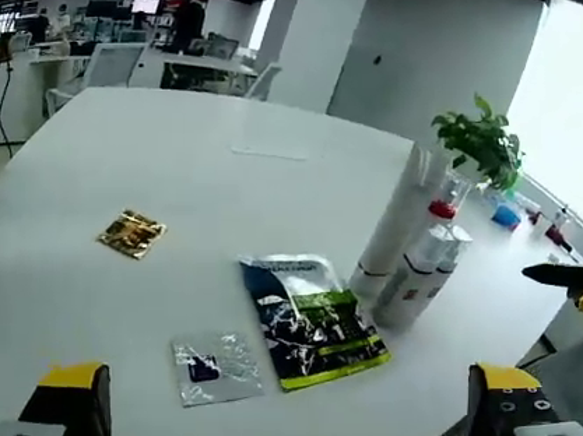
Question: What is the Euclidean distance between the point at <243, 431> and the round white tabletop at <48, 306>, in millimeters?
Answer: 202 millimetres.

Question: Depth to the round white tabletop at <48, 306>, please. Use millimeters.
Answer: 191 millimetres.

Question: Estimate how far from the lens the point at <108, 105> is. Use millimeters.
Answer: 669 millimetres.

